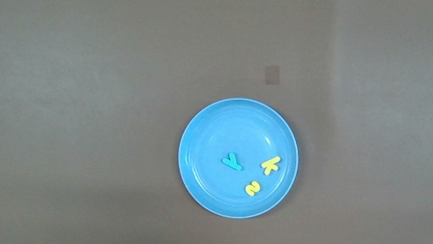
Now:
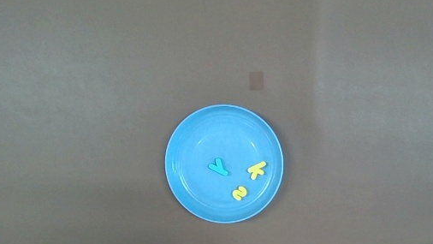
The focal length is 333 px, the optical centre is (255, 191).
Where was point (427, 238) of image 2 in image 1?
out of view
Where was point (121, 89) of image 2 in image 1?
[136, 81]
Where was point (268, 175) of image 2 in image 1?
[282, 170]
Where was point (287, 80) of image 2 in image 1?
[303, 75]
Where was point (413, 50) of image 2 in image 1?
[432, 46]
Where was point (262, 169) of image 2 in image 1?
[276, 164]
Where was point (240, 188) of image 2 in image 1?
[254, 183]
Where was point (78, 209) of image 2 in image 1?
[89, 201]
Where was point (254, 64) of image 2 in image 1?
[270, 58]
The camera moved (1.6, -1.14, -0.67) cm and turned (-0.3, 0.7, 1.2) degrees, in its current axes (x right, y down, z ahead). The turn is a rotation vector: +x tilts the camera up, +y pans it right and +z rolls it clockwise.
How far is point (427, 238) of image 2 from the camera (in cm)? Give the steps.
In image 1: out of view, so can't triangulate
Depth by eye ≈ 59.5 cm
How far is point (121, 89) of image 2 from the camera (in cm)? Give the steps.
In image 1: (136, 81)
Lens distortion: small
Without the rotation = (136, 81) rotated by (0.3, -0.7, -1.2) degrees = (129, 81)
Parallax in x = 129 − 121 = 8 px, too small to triangulate
Depth by eye ≈ 55.8 cm
